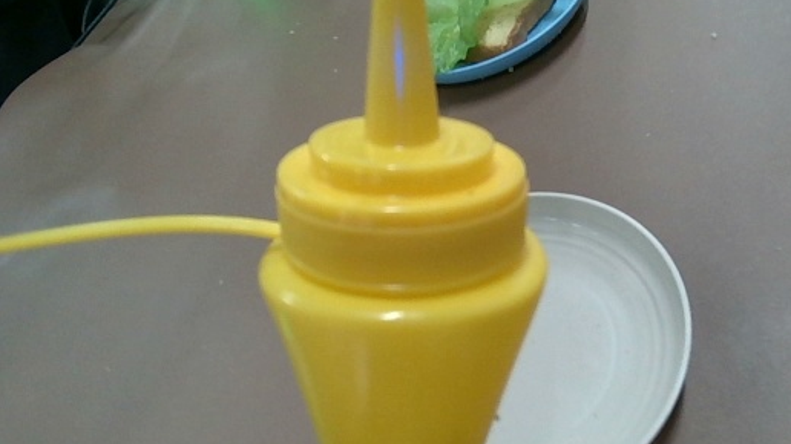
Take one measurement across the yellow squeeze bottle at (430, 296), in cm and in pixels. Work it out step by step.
Physical span ≈ 3.6 cm
Edge pixels: (271, 245), (526, 327)
Span in pixels = √((526 - 271)² + (327 - 245)²) = 268 px
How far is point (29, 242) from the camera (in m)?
0.584
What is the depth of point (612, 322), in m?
0.326
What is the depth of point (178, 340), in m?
0.452
